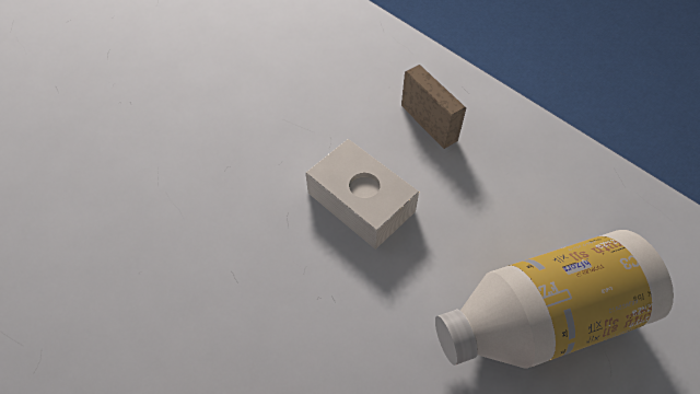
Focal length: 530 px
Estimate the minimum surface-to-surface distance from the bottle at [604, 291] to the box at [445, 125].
124mm
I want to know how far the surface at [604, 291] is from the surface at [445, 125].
173mm
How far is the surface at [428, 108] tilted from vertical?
0°
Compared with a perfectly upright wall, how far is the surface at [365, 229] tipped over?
1°
